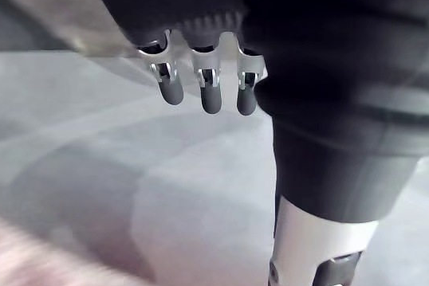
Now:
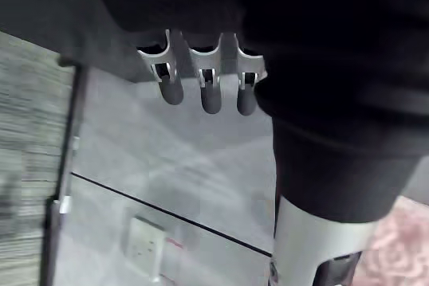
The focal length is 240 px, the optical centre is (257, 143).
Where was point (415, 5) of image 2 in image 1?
on the gripper
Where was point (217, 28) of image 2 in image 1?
on the gripper
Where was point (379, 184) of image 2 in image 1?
on the gripper
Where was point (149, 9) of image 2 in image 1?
on the gripper
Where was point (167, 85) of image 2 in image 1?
on the gripper
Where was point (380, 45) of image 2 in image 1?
on the gripper
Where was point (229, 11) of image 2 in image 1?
on the gripper
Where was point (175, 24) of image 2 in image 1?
on the gripper
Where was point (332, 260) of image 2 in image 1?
on the gripper
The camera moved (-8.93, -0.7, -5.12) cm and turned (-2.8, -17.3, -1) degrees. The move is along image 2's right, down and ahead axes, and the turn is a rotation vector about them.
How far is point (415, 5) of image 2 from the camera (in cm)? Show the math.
Match in image 1: it moves with the camera, so can't triangulate
Depth by eye ≈ 3.8 cm
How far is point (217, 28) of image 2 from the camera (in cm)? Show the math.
Match in image 1: it moves with the camera, so can't triangulate
Depth by eye ≈ 7.0 cm
